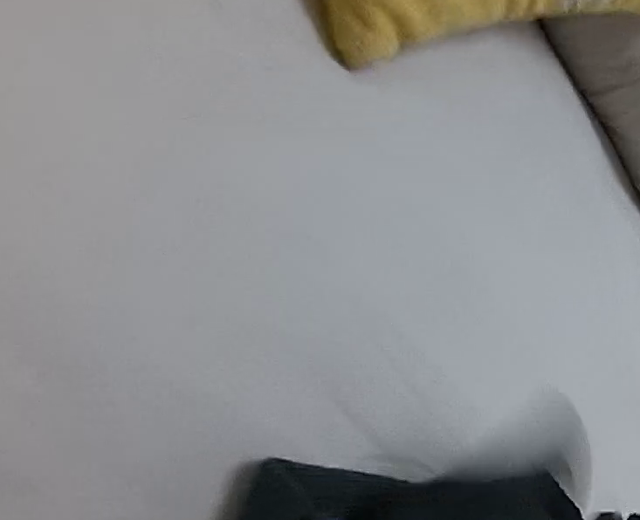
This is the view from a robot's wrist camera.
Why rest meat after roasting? Resting lets the juices settle back into the meat, so less is lost when it is cut.
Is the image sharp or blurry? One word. Blurry
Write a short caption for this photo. A pale surface with soft yellow fabric at the top and a dark object at the bottom.
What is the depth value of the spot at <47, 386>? 0.098 m
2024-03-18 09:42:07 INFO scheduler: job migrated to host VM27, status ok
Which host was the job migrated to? VM27
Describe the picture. A plain pale surface fills most of the view, with a yellow fabric item and a grey-brown one at the top right and something dark at the bottom edge.
